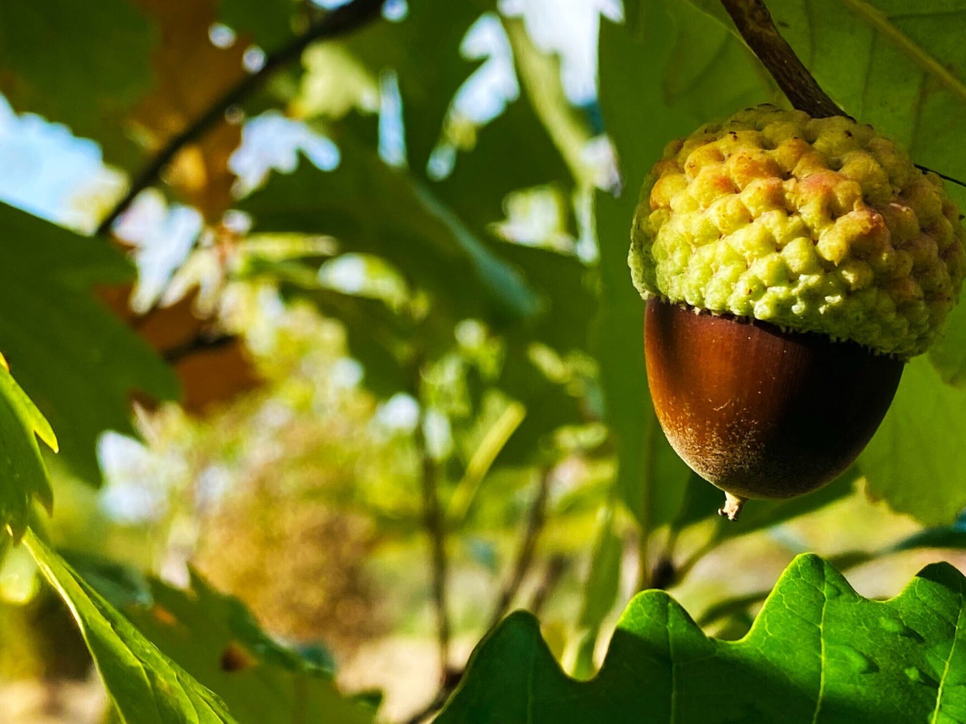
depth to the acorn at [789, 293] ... 0.112 m
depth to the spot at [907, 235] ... 0.112 m
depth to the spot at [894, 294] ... 0.112 m
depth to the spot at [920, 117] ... 0.119 m
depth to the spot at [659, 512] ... 0.153 m
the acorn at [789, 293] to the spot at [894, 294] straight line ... 0.008 m
